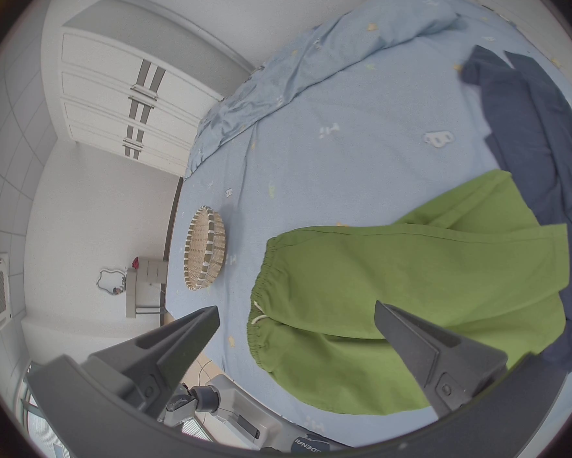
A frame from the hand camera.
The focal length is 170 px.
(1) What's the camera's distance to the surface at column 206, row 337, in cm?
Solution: Around 7.4 centimeters.
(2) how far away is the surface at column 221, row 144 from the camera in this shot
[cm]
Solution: Around 74.5 centimeters.
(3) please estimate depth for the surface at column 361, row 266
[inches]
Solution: Around 8.6 inches.
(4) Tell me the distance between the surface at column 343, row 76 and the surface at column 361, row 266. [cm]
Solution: Around 48.7 centimeters.
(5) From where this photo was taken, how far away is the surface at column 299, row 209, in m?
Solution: Around 0.354 meters.
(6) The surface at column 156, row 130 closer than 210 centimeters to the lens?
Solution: Yes.
